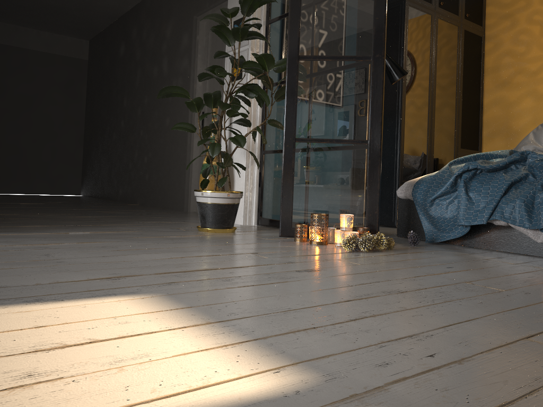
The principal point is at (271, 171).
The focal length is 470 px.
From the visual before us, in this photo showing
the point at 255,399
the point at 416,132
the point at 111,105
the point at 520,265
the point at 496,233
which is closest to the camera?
the point at 255,399

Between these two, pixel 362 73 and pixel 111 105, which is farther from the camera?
pixel 111 105

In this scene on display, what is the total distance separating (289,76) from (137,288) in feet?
6.54

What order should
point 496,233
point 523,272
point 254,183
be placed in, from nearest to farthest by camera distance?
point 523,272, point 496,233, point 254,183

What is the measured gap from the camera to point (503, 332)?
1193mm

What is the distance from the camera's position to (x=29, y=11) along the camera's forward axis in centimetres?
762

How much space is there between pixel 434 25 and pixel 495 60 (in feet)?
3.33

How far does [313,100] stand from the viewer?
3124mm

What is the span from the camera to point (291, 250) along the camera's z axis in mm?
2564

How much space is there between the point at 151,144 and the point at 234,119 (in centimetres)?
246

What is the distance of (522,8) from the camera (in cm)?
501

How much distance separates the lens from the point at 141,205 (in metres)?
6.44

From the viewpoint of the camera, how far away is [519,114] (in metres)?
4.98

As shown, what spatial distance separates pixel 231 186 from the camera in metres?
4.20

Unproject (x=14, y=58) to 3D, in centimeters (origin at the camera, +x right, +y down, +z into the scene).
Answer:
(-456, -201, 833)

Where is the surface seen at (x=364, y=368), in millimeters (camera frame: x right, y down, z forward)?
(180, 384, 913)

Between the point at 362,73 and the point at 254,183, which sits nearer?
the point at 362,73

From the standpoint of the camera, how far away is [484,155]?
3.33 metres

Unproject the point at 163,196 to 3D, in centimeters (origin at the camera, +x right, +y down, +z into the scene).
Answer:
(-138, 32, 596)

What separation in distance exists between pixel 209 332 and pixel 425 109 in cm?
403

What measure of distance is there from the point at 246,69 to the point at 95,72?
6086 mm

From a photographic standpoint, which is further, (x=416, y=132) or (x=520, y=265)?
(x=416, y=132)

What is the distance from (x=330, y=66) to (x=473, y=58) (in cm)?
280
